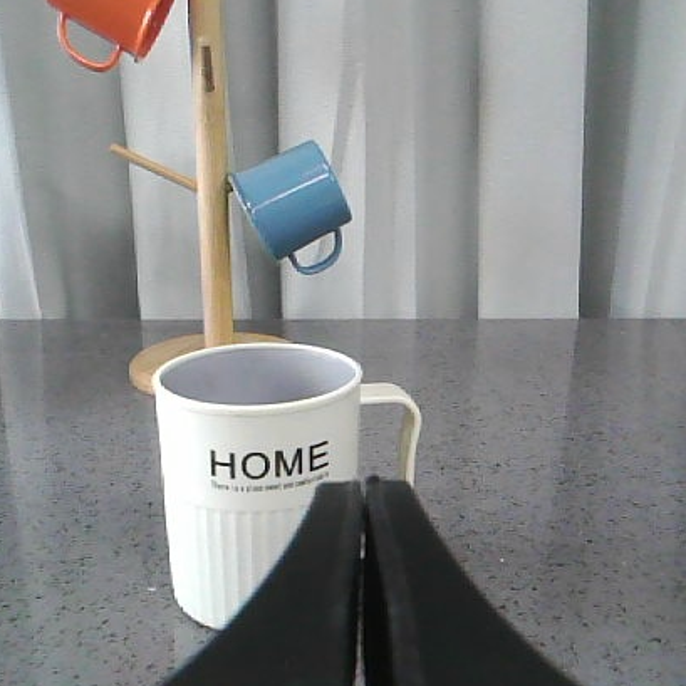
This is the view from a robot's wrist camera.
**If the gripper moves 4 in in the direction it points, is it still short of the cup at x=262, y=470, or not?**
Yes

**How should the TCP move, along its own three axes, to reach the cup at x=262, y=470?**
Left 1.5 in, then down 2.9 in, then forward 6.3 in

